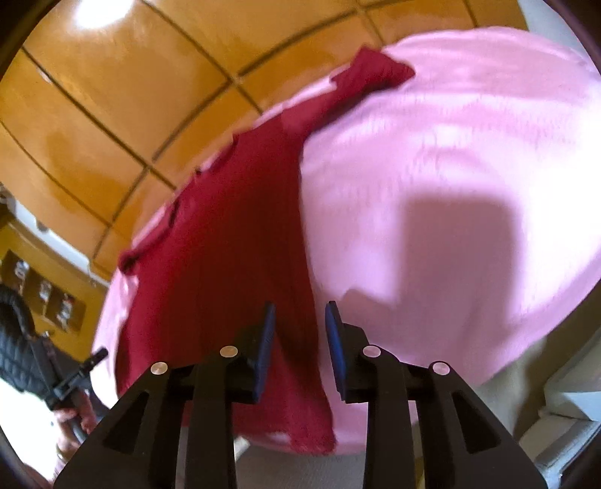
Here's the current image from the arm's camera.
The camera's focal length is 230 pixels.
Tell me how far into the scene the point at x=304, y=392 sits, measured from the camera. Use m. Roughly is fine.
0.12 m
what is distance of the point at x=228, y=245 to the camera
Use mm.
233 mm
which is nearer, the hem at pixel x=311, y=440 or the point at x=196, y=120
the hem at pixel x=311, y=440
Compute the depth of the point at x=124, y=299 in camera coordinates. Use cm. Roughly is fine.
48 cm
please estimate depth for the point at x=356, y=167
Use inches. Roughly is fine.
8 in
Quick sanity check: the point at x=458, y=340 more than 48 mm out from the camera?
yes
